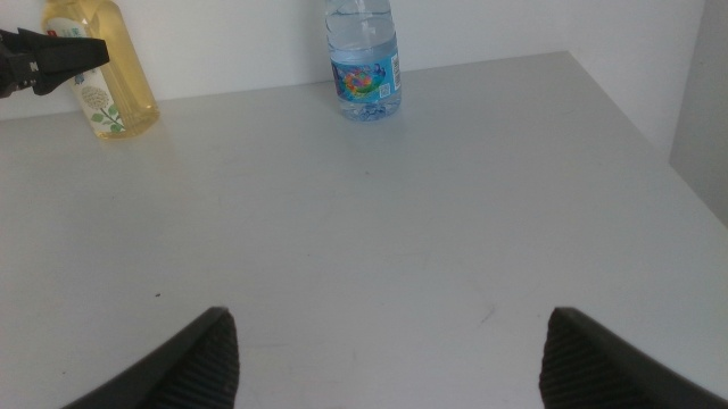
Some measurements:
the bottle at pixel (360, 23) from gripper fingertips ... 399 millimeters
